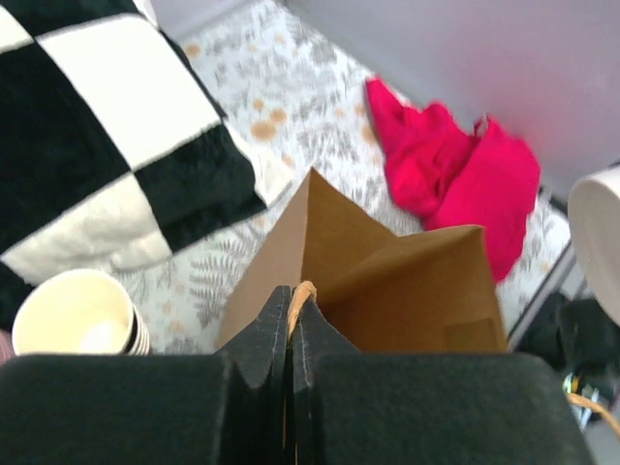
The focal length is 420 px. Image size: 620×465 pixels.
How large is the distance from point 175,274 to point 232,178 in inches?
5.72

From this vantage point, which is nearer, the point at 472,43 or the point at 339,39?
the point at 472,43

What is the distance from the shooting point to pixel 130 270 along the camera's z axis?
531mm

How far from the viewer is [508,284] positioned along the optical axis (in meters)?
0.61

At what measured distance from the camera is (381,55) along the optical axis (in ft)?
2.61

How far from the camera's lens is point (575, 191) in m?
0.16

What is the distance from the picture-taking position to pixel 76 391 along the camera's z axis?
32mm

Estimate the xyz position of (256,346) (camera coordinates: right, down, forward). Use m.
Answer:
(-0.011, 0.024, 0.088)

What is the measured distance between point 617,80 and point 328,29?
1.607 ft

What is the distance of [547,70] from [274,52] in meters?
0.45

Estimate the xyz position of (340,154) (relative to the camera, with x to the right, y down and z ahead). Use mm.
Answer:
(48, -125, 670)

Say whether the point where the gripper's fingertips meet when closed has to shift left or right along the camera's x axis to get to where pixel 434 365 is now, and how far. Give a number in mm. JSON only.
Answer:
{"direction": "right", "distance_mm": 16}

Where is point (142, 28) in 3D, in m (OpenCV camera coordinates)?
(-0.198, -0.241, 0.486)

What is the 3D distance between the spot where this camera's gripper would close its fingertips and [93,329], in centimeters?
24.9

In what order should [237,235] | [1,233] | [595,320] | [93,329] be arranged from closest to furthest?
[93,329]
[1,233]
[595,320]
[237,235]

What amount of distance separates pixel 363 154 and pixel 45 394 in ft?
2.19

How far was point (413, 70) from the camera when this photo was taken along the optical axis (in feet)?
2.57

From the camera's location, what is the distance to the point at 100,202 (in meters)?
0.43

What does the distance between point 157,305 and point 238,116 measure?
12.92 inches

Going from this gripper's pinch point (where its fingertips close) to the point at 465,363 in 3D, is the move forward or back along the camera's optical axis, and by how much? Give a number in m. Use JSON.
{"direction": "back", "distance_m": 0.115}

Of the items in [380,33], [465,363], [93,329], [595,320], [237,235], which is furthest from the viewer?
[380,33]

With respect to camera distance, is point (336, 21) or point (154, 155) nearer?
point (154, 155)

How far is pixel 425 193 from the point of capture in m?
0.64

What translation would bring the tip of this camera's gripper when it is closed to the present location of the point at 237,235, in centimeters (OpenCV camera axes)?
(-9.5, -1.6, 42.9)

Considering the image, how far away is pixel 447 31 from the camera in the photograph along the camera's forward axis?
0.70 meters

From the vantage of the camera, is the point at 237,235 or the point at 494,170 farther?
the point at 494,170

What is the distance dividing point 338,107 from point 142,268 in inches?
16.29
